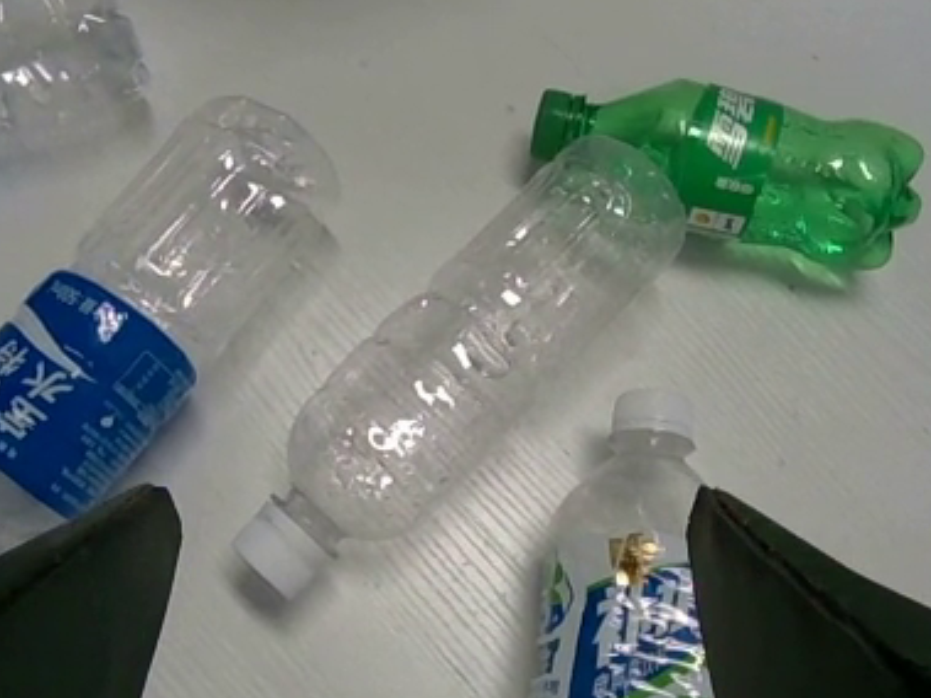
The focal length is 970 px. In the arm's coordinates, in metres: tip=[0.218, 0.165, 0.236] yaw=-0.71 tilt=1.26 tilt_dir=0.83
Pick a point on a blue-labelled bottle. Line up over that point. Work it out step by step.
Blue-labelled bottle: pixel (104, 352)
Spot straight below the gripper: (392, 665)
Error right in the picture ≈ -0.102 m
Error up in the picture ≈ 0.094 m
Picture right, in the arm's axes = (cos(yaw), sin(yaw)) = (cos(-0.71), sin(-0.71)) = (0.758, -0.652)
Picture up, in the arm's axes = (-sin(yaw), cos(yaw)) = (0.652, 0.758)
Move = error right × picture right + error up × picture up = -0.102 × (0.758, -0.652) + 0.094 × (0.652, 0.758) = (-0.016, 0.138) m
Target = tip + move = (0.218, 0.165) + (-0.016, 0.138) = (0.202, 0.303) m
Length of the move = √((-0.016)² + 0.138²) = 0.139 m
Lined up to begin with (within 0.02 m)? 0.139 ≥ 0.02, so no
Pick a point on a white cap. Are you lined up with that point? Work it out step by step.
White cap: pixel (271, 544)
Spot straight below the gripper: (392, 665)
Error right in the picture ≈ -0.043 m
Error up in the picture ≈ 0.035 m
Picture right, in the arm's axes = (cos(yaw), sin(yaw)) = (cos(-0.71), sin(-0.71)) = (0.758, -0.652)
Picture up, in the arm's axes = (-sin(yaw), cos(yaw)) = (0.652, 0.758)
Move = error right × picture right + error up × picture up = -0.043 × (0.758, -0.652) + 0.035 × (0.652, 0.758) = (-0.010, 0.055) m
Target = tip + move = (0.218, 0.165) + (-0.010, 0.055) = (0.208, 0.220) m
Length of the move = √((-0.010)² + 0.055²) = 0.056 m
Lined up (within 0.02 m)? 0.056 ≥ 0.02, so no
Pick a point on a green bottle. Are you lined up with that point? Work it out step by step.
Green bottle: pixel (770, 175)
Spot straight below the gripper: (392, 665)
Error right in the picture ≈ 0.143 m
Error up in the picture ≈ 0.186 m
Picture right, in the arm's axes = (cos(yaw), sin(yaw)) = (cos(-0.71), sin(-0.71)) = (0.758, -0.652)
Picture up, in the arm's axes = (-sin(yaw), cos(yaw)) = (0.652, 0.758)
Move = error right × picture right + error up × picture up = 0.143 × (0.758, -0.652) + 0.186 × (0.652, 0.758) = (0.230, 0.048) m
Target = tip + move = (0.218, 0.165) + (0.230, 0.048) = (0.448, 0.213) m
Length of the move = √(0.230² + 0.048²) = 0.235 m
Lined up (within 0.02 m)? 0.235 ≥ 0.02, so no
